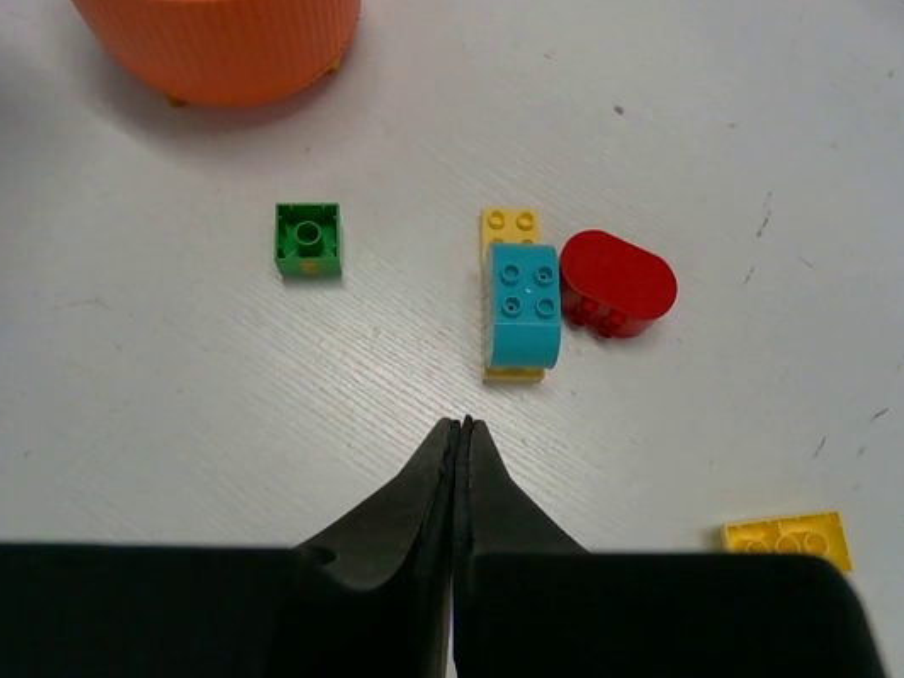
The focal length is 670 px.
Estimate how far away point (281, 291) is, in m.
0.347
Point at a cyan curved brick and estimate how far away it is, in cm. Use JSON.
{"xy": [524, 301], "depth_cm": 31.4}
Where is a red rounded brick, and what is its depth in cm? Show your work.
Position in the image: (617, 281)
Opposite edges: (593, 330), (633, 243)
Span in the image = √((633 - 593)² + (330 - 243)²) = 96 px
Real span ≈ 5.0 cm
Depth = focal length × real span / span in the image = 670 × 5.0 / 96 = 34.9 cm
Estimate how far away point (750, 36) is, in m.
0.436
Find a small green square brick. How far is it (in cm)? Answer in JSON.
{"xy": [306, 237], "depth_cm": 34.4}
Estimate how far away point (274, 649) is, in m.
0.033
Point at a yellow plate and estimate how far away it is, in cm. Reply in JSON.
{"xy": [507, 221], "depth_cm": 36.5}
